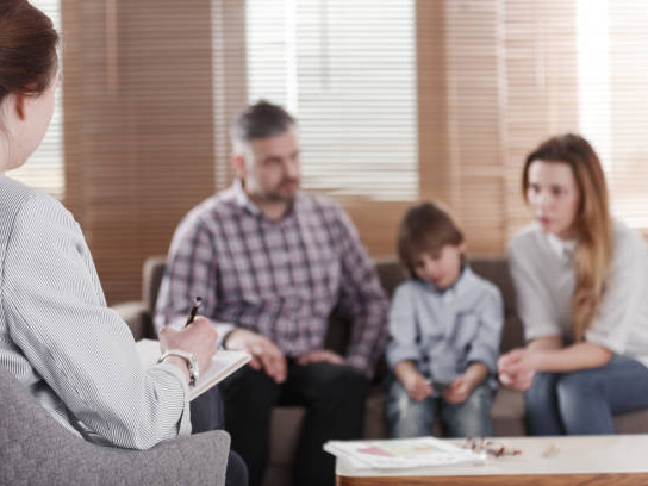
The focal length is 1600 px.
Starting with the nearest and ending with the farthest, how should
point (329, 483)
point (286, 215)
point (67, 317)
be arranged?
point (67, 317)
point (329, 483)
point (286, 215)

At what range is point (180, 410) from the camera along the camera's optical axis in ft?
7.68

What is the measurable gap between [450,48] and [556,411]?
6.84 ft

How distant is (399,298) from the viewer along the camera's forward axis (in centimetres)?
505

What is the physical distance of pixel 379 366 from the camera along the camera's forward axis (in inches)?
218

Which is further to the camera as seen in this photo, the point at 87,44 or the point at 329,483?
the point at 87,44

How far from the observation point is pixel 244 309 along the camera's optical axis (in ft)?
17.0

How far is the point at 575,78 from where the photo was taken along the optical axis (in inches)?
245

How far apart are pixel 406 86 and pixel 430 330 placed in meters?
1.56

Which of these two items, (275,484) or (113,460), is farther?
(275,484)

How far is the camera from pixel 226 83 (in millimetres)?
6217

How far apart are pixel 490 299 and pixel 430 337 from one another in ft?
0.72

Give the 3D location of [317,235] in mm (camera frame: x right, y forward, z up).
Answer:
(-22, 5402, 26)

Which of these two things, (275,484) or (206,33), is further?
(206,33)

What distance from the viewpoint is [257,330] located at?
16.8 feet

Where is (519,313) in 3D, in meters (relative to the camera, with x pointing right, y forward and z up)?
(0.62, 5.06, -0.22)

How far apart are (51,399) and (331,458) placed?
2256 mm

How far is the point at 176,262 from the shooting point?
5.12 m

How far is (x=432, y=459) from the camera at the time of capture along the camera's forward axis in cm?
324

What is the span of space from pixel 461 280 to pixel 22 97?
2.88m

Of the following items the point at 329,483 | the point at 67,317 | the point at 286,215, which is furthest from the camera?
the point at 286,215

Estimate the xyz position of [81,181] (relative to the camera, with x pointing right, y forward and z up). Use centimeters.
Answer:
(-95, 624, 24)

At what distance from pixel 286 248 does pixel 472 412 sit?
114 centimetres
